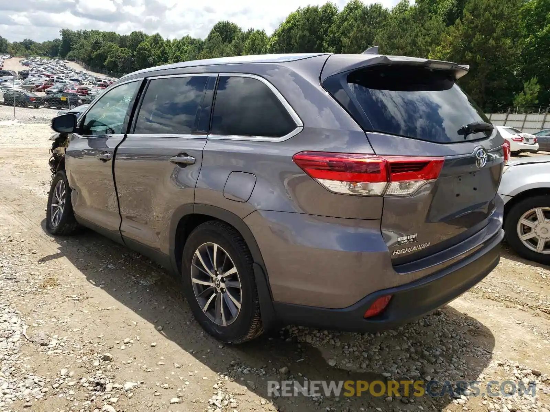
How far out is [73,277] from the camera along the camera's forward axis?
3857mm

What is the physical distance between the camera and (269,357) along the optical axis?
2744 millimetres

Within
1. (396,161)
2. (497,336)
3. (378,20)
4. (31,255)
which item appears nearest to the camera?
(396,161)

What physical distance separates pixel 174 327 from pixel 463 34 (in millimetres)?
43775

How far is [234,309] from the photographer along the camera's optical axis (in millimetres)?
2707

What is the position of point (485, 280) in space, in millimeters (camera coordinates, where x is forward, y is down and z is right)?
(4070, 742, 2097)

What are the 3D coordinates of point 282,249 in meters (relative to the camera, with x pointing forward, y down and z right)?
(2.25, 0.24, 0.04)

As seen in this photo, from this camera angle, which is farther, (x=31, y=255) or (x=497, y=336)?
(x=31, y=255)

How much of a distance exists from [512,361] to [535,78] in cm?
4341

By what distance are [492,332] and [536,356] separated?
0.34 meters

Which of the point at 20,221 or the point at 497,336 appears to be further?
the point at 20,221

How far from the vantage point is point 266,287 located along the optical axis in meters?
2.39

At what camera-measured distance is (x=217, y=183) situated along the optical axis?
2590 mm

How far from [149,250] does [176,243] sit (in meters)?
0.44

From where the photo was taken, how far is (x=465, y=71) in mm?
2840

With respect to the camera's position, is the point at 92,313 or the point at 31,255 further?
the point at 31,255

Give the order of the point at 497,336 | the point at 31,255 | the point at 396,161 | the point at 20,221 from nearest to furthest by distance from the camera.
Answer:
the point at 396,161, the point at 497,336, the point at 31,255, the point at 20,221

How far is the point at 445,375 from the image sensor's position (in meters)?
2.60

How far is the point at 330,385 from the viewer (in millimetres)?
2496

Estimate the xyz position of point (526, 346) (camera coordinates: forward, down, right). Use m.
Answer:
(2.96, 1.02, 1.82)

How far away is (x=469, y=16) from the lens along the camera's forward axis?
39000 mm

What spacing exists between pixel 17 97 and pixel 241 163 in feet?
112

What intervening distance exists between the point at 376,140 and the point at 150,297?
7.99 ft
